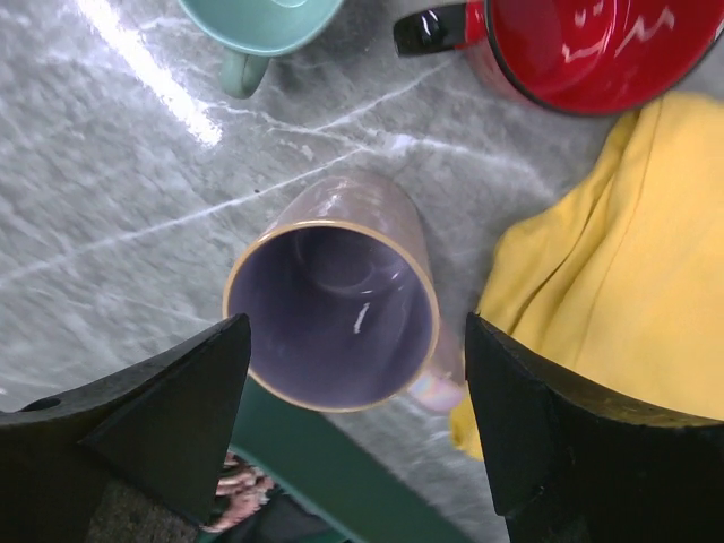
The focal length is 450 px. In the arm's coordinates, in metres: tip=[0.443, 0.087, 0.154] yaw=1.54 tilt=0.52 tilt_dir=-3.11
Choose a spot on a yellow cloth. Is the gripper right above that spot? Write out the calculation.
Yellow cloth: at (606, 283)
Going straight down, the gripper lands at: (372, 220)
Offset right in the picture ≈ 0.135 m
Offset up in the picture ≈ -0.026 m
Picture right, in the arm's axes = (cos(yaw), sin(yaw)) = (cos(1.54), sin(1.54)) = (0.031, 1.000)
Picture up, in the arm's axes = (-sin(yaw), cos(yaw)) = (-1.000, 0.031)
Move = offset right * picture right + offset up * picture up = 0.135 * (0.031, 1.000) + (-0.026) * (-1.000, 0.031) = (0.030, 0.134) m
Target = tip + move = (0.443, 0.087) + (0.030, 0.134) = (0.473, 0.221) m
Distance to move = sqrt(0.030^2 + 0.134^2) = 0.137 m
Lined up (within 0.02 m)? 0.137 >= 0.02, so no
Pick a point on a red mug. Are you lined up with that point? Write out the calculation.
Red mug: at (579, 57)
Going straight down, the gripper lands at: (372, 220)
Offset right in the picture ≈ 0.110 m
Offset up in the picture ≈ 0.092 m
Picture right, in the arm's axes = (cos(yaw), sin(yaw)) = (cos(1.54), sin(1.54)) = (0.031, 1.000)
Picture up, in the arm's axes = (-sin(yaw), cos(yaw)) = (-1.000, 0.031)
Move = offset right * picture right + offset up * picture up = 0.110 * (0.031, 1.000) + 0.092 * (-1.000, 0.031) = (-0.089, 0.113) m
Target = tip + move = (0.443, 0.087) + (-0.089, 0.113) = (0.354, 0.200) m
Distance to move = sqrt((-0.089)^2 + 0.113^2) = 0.144 m
Lined up (within 0.02 m)? 0.144 >= 0.02, so no
